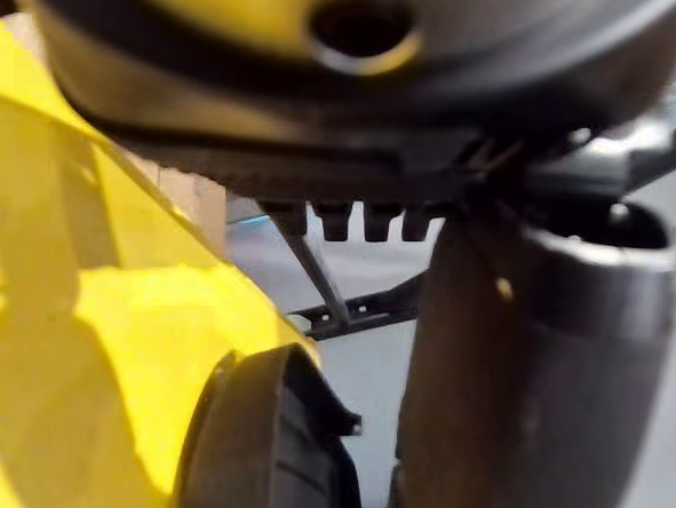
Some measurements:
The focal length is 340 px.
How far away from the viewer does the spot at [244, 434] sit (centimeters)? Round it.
9

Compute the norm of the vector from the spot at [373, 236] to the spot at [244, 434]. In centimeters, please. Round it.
8

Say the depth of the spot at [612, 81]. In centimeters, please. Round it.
4

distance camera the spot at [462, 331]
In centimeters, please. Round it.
6

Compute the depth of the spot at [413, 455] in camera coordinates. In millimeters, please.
75

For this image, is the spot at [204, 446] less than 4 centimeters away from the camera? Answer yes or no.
no

